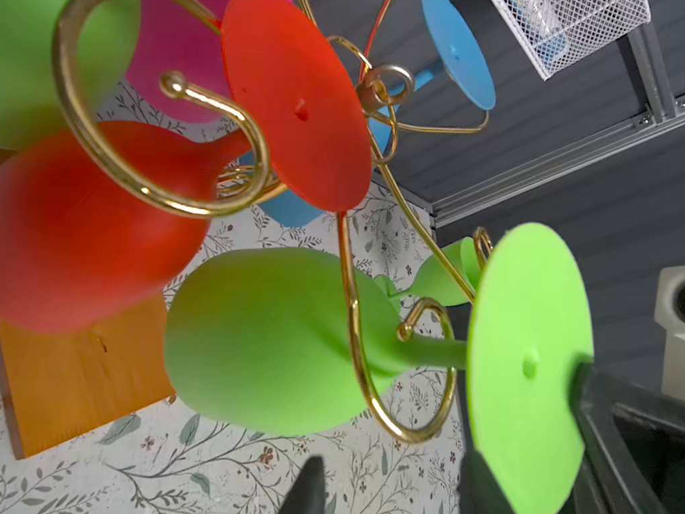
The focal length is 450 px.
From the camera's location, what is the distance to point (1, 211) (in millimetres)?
194

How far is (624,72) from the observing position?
0.615 meters

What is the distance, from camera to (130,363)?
39.5cm

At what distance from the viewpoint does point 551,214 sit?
2.654 ft

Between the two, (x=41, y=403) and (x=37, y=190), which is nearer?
(x=37, y=190)

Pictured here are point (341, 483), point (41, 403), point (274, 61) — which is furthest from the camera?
point (341, 483)

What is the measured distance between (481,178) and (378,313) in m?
0.778

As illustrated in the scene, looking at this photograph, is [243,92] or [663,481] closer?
[243,92]

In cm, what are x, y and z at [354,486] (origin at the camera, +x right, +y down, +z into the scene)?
(1.9, 25.5, 56.4)

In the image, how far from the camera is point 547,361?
0.127 m

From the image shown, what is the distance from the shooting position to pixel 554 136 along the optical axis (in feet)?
2.487

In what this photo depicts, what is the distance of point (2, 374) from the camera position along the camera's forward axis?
1.158 ft

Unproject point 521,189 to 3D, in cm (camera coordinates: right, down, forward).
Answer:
(35.6, -12.5, 85.1)

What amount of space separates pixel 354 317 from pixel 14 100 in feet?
0.557

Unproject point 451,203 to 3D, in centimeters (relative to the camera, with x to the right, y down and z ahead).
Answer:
(23.7, -10.9, 93.9)

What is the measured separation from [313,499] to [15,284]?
0.584 ft

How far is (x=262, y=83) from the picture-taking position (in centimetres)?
13.7

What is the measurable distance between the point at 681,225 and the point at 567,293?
708 millimetres

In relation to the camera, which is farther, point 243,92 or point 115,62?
point 115,62

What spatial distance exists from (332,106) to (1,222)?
0.138 m

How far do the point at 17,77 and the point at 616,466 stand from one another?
25.1 cm

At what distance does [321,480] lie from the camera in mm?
93

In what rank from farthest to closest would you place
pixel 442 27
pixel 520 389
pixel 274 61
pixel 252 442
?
pixel 252 442, pixel 442 27, pixel 274 61, pixel 520 389
